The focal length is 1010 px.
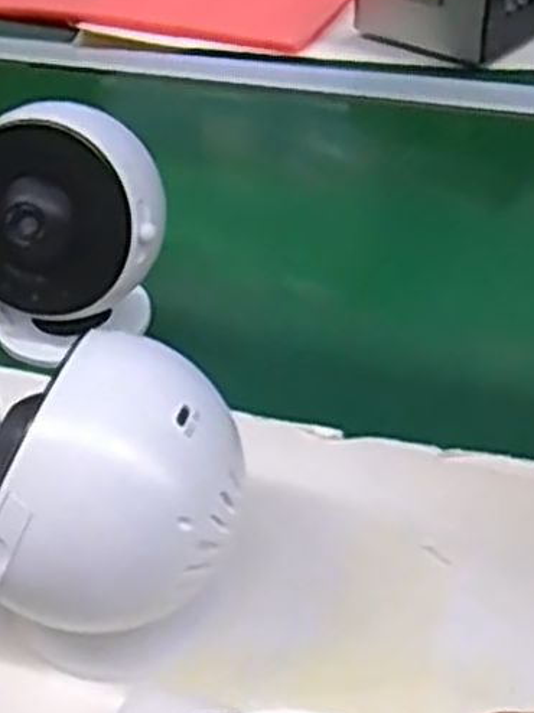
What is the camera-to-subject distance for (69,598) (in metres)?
0.335

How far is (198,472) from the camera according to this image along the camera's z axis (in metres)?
0.333

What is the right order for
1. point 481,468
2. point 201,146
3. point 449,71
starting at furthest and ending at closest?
point 201,146, point 449,71, point 481,468

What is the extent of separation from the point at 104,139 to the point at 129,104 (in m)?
0.790

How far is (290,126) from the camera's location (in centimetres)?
129.2

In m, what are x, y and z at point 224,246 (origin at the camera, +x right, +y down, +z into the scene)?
(-0.058, -0.147, 1.359)

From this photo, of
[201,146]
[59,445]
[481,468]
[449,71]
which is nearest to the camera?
[59,445]

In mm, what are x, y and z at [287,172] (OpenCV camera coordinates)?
(26, -238, 1323)

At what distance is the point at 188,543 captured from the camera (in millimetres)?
335

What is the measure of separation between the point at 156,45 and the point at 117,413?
0.600 meters

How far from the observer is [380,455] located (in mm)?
464

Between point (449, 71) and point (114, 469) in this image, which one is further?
point (449, 71)

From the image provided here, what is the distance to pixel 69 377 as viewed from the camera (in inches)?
12.96

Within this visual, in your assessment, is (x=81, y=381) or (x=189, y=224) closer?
(x=81, y=381)

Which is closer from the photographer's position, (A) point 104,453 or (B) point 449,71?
(A) point 104,453

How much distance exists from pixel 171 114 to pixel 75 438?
38.85 inches

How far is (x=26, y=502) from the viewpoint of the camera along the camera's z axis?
1.038 feet

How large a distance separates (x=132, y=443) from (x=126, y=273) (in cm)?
18.6

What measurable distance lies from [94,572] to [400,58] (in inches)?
23.65

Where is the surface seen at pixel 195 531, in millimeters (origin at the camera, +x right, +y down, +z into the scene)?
(-24, 58, 334)

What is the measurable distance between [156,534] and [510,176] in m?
0.723

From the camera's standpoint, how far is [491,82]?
78.0cm

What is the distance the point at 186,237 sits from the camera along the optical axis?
4.396ft
